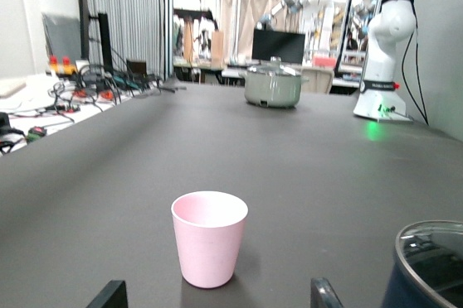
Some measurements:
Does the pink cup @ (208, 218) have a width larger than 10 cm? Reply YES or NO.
NO
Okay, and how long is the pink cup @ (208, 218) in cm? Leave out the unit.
10.1
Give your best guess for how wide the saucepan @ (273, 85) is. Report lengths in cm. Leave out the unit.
24.6
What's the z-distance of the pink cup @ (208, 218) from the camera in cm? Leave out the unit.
35.8
